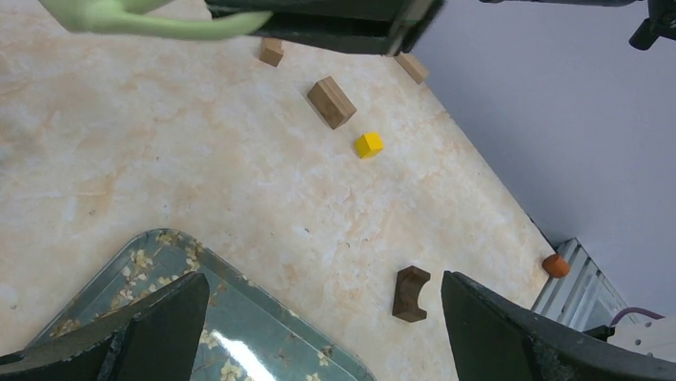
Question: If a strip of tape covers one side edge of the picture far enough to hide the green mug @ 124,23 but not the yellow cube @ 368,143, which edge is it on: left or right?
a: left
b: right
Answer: a

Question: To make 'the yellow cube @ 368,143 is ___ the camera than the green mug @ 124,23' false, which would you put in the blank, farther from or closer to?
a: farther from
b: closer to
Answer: b

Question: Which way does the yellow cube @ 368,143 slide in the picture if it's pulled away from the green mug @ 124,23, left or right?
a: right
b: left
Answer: a

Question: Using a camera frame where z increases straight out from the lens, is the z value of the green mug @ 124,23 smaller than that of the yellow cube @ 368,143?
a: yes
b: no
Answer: a

